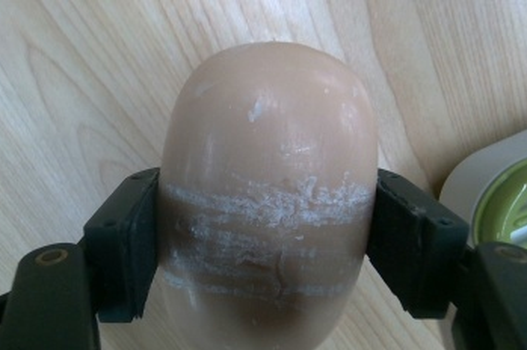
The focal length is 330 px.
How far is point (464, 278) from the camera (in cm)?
6.7
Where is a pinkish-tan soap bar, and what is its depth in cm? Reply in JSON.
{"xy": [268, 180], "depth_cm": 6.6}
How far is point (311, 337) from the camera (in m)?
0.08
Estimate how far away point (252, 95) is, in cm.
6.5
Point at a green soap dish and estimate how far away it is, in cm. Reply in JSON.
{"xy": [502, 192], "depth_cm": 10.7}
